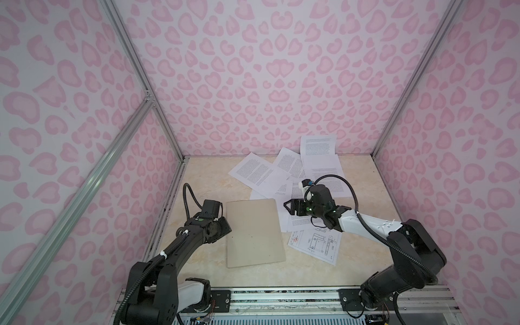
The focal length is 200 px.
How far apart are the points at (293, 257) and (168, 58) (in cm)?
98.8
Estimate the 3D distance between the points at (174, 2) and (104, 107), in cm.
44.7
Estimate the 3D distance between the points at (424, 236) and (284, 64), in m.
0.794
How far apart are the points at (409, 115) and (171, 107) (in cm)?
116.9
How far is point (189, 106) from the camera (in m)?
1.013
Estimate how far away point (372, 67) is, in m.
0.885
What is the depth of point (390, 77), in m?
0.907
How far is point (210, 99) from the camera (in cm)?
98.8
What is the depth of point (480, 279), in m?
0.665
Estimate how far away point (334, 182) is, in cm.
110.5
